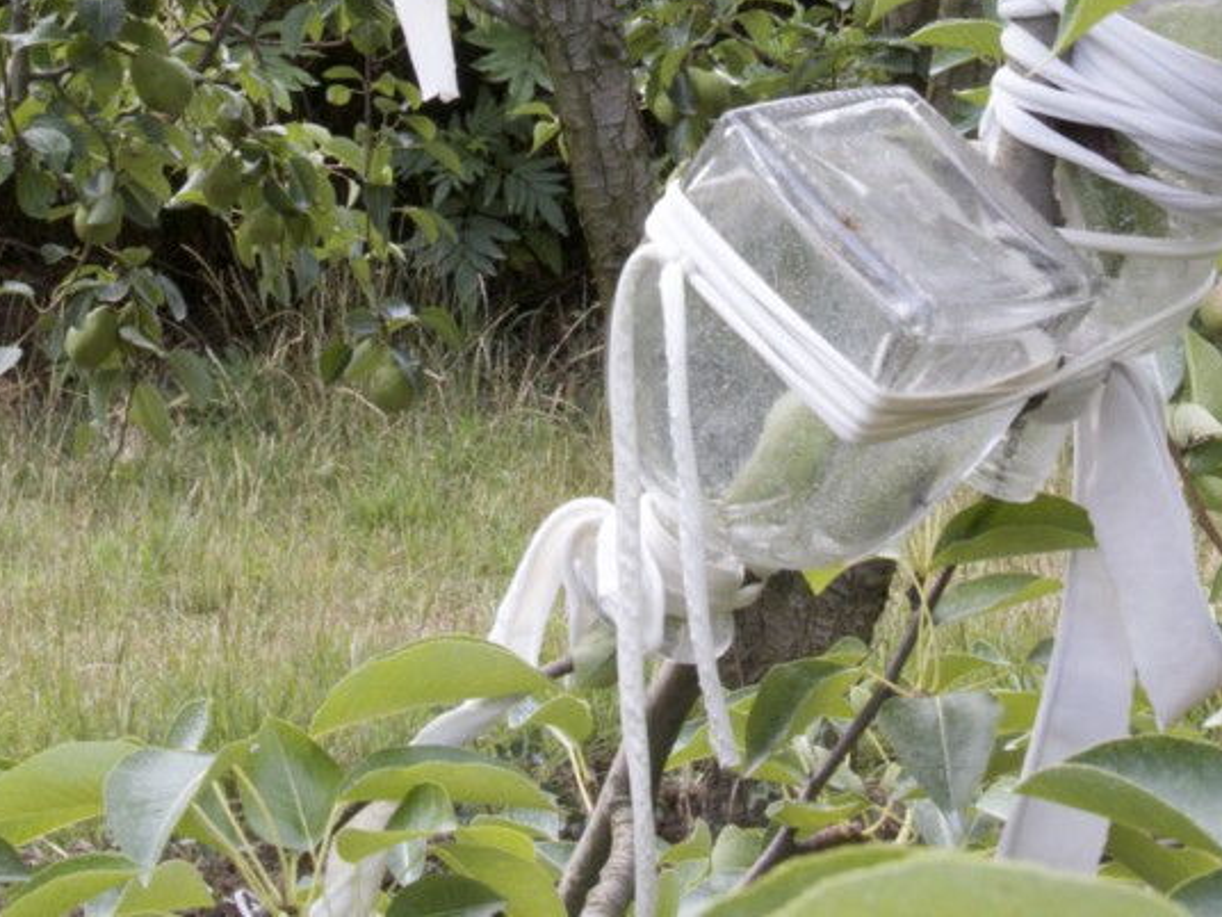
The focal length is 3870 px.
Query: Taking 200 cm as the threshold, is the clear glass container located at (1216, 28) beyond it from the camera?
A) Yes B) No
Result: B)
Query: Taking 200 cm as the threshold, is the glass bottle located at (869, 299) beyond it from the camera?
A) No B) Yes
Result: A)
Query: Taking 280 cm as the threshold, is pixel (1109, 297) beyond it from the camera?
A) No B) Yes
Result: A)
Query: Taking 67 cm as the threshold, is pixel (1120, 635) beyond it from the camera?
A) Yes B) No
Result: A)
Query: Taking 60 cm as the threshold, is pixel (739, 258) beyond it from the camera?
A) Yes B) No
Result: A)
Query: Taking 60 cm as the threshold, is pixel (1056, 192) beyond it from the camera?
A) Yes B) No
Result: A)
